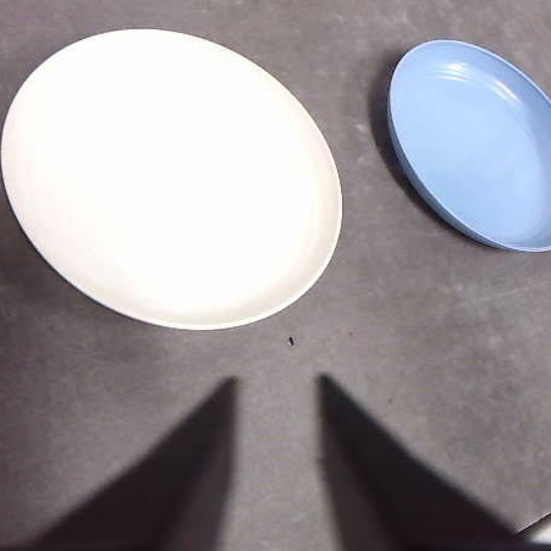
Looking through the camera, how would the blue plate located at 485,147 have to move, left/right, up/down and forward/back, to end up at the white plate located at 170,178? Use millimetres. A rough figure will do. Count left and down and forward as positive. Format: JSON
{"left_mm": 248, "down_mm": 47, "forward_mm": -135}
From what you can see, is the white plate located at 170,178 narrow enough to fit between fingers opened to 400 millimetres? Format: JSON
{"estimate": true}
